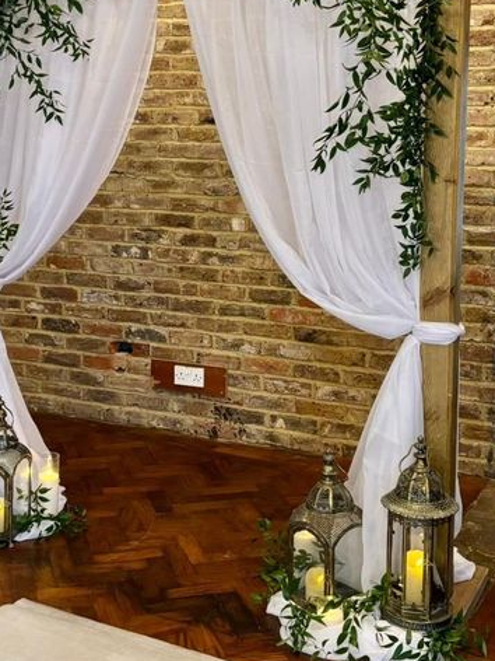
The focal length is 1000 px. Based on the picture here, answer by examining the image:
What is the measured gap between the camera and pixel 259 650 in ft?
9.30

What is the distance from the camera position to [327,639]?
280 cm

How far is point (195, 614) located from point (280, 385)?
151cm

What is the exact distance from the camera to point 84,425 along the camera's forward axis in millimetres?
4710

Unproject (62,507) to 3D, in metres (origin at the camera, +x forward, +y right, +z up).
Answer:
(3.56, -0.64, -0.61)

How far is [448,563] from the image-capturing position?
112 inches

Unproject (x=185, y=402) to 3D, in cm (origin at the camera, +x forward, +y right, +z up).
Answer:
(459, -28, -32)

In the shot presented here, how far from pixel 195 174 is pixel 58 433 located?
1.32 meters

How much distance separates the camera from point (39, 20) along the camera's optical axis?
3131 mm

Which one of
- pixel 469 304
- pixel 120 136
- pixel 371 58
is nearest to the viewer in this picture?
pixel 371 58

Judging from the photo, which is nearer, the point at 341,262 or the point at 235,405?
the point at 341,262

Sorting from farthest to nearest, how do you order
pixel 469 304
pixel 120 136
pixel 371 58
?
pixel 469 304 > pixel 120 136 > pixel 371 58

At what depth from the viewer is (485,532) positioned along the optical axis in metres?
3.58

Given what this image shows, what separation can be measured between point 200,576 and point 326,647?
0.56 meters

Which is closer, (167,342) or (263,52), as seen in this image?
(263,52)

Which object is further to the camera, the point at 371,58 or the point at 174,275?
the point at 174,275

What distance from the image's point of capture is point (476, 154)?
3.84 metres

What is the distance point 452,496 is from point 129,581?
3.36 ft

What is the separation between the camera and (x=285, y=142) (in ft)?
9.39

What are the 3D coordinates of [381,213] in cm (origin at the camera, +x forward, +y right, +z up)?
(281, 37, 33)

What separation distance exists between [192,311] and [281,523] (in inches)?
46.5

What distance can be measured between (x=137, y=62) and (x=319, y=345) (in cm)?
161

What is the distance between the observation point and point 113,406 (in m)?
4.73
